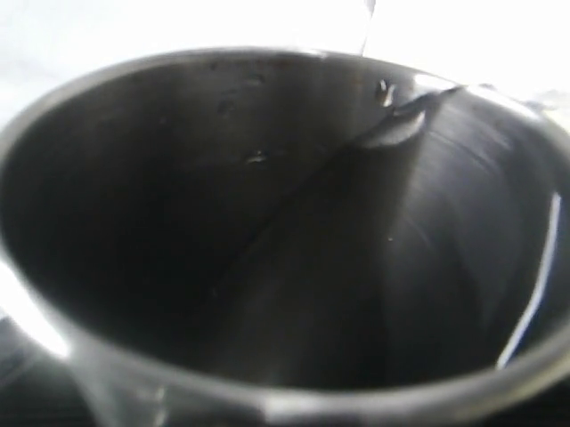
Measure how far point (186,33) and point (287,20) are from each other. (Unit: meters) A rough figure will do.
0.16 metres
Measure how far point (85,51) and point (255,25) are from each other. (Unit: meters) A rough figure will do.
0.22 metres
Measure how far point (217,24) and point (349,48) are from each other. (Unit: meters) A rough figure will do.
0.21 metres
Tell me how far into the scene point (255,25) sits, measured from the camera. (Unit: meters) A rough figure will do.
0.57 metres
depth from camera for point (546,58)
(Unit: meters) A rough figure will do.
0.35 metres
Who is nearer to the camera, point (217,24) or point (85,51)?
Point (85,51)
